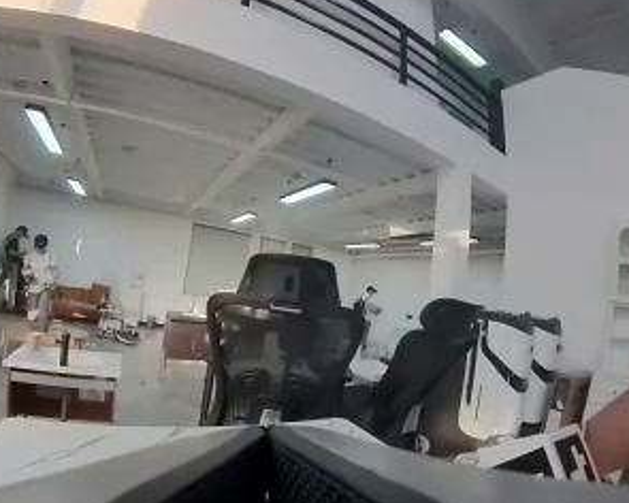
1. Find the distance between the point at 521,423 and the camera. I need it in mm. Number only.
2040
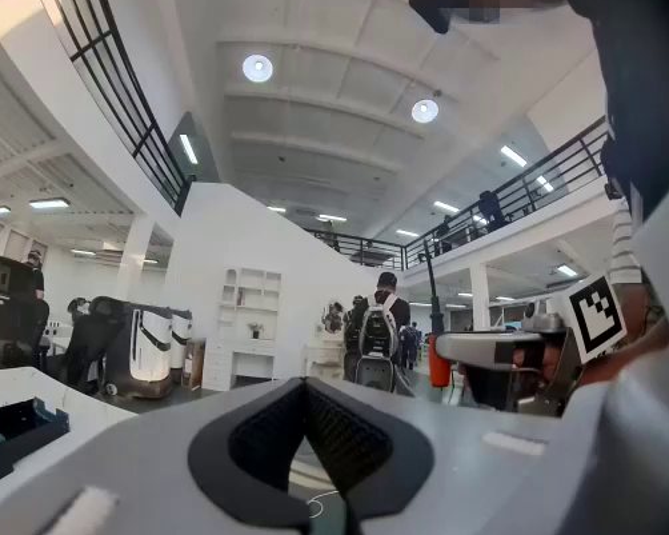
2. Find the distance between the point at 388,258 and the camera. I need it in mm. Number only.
6397
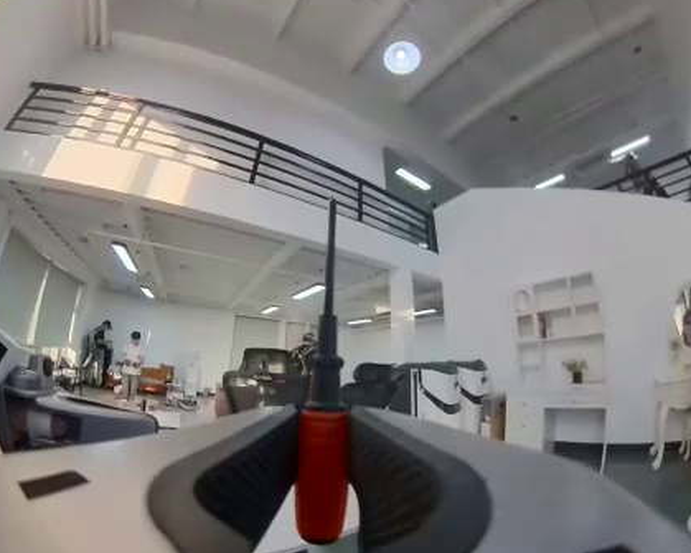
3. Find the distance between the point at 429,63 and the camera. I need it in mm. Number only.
3835
